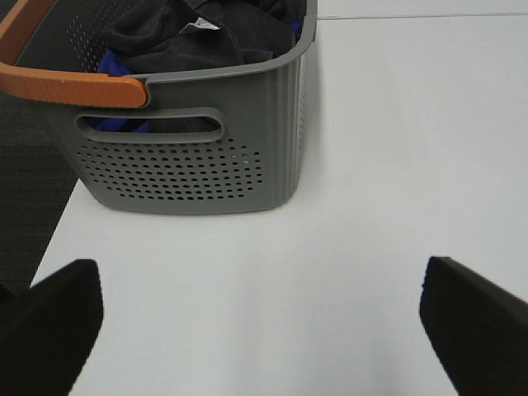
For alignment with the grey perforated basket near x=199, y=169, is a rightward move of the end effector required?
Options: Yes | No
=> No
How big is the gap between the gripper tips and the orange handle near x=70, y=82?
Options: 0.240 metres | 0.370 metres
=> 0.240 metres
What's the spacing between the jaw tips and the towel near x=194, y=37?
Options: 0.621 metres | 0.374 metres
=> 0.374 metres
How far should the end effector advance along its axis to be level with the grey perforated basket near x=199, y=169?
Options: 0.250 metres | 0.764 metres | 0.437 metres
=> 0.250 metres
